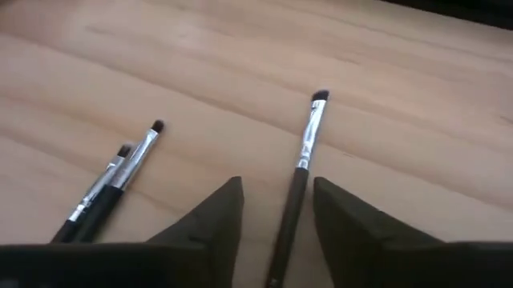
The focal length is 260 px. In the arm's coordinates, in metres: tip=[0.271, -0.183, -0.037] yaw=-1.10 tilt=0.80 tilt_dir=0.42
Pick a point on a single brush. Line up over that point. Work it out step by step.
Single brush: at (304, 152)
Spot straight below the gripper: (279, 189)
Gap right in the image ~ 0.008 m
Gap up in the image ~ 0.009 m
Image right, in the arm's axes = (cos(yaw), sin(yaw)) = (cos(-1.10), sin(-1.10)) = (0.454, -0.891)
Image up, in the arm's axes = (-sin(yaw), cos(yaw)) = (0.891, 0.454)
Move = gap right * image right + gap up * image up = 0.008 * (0.454, -0.891) + 0.009 * (0.891, 0.454) = (0.012, -0.003) m
Goal = tip + move = (0.271, -0.183) + (0.012, -0.003) = (0.283, -0.186) m
Length of the move = sqrt(0.012**2 + (-0.003)**2) = 0.012 m
Lined up before the move (within 0.02 m)? 0.012 < 0.02, so yes
